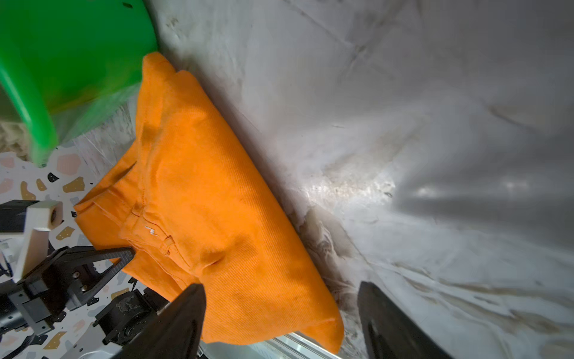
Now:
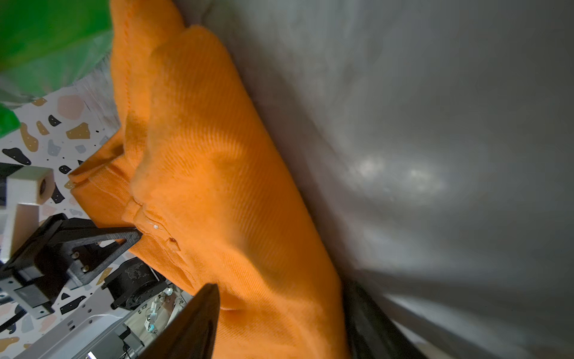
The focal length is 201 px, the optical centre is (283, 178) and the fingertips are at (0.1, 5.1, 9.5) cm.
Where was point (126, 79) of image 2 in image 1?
[146, 102]
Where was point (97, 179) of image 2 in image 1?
[101, 201]
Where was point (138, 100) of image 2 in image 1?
[152, 113]
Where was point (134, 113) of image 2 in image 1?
[149, 123]
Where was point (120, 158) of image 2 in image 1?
[120, 181]
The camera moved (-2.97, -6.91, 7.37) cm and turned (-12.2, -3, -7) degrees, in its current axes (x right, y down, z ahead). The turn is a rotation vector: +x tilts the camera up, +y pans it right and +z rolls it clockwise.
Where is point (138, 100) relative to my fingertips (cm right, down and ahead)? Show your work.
Match in image 1: (152, 113)
Lens distortion: small, but non-square pixels can throw off triangulation
Depth by eye: about 9.4 cm
Right of the camera: about -6.8 cm
Down from the camera: about -3.4 cm
From the fingertips = (right, down, depth) - fingertips = (-6.8, -3.4, 9.4) - (0.1, 5.1, 9.5) = (-6.9, -8.5, -0.1) cm
Would the fingertips close on that exact spot? no
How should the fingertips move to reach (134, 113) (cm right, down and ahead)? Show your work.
Match in image 1: (149, 123)
Lens distortion: small
Without the rotation = (149, 123) rotated by (12.2, 3, 7) degrees = (163, 59)
Shift in y = 59 - 113 = -54 px
Pixels from centre = 59 - 178 = -119 px
Depth = (focal length * move down - pixels from centre * move ahead) / shift = (201 * (-6.91) - (-119) * 7.37) / (-54) = (-1388.91 - (-877.03)) / (-54) = -511.88 / (-54) = 9.5 cm
Right of the camera: about -7.0 cm
Down from the camera: about -2.9 cm
From the fingertips = (right, down, depth) - fingertips = (-7.0, -2.9, 9.5) - (0.1, 5.1, 9.5) = (-7.1, -8.0, 0.0) cm
Would the fingertips close on that exact spot? no
